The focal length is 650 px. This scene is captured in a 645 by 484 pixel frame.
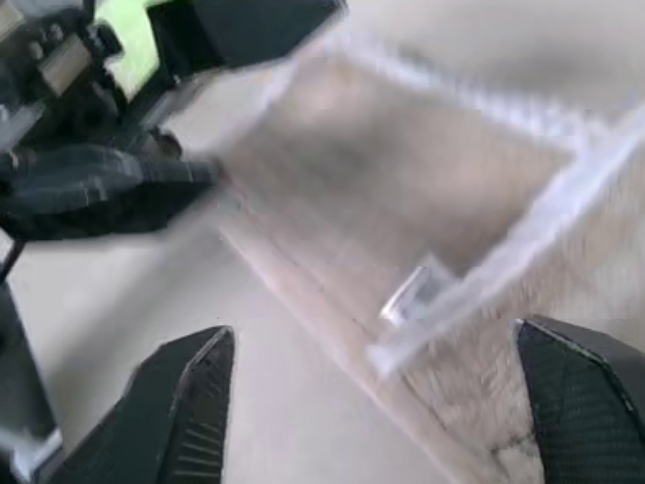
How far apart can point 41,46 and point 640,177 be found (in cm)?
17.1

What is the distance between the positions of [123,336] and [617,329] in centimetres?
22.4

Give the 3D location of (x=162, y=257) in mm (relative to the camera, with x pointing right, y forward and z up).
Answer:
(-79, 319, -8)

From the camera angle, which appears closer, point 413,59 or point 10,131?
point 10,131

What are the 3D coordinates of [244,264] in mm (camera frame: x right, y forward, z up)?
(-33, 273, -10)

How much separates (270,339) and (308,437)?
4.7 centimetres

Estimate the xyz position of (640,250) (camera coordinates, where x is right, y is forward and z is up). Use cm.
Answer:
(8.0, 16.2, -0.2)

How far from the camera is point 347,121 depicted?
0.906ft

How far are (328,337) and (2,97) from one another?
0.12 meters

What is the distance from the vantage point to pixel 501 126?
222 mm

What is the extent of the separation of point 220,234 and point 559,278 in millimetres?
167

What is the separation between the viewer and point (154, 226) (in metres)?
0.16

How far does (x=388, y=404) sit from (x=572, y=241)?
0.228 feet

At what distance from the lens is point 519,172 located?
0.20 meters

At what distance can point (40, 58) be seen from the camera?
0.612 ft

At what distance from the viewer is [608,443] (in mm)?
71

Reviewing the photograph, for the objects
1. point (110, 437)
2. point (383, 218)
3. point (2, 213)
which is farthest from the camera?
point (383, 218)

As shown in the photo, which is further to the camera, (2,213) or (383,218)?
(383,218)

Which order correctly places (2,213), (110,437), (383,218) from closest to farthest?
(110,437) < (2,213) < (383,218)

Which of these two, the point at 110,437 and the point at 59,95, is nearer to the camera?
the point at 110,437

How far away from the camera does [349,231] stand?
239 millimetres

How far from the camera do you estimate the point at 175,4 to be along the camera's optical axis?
21.2 centimetres

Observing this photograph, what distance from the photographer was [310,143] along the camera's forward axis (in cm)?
28.4
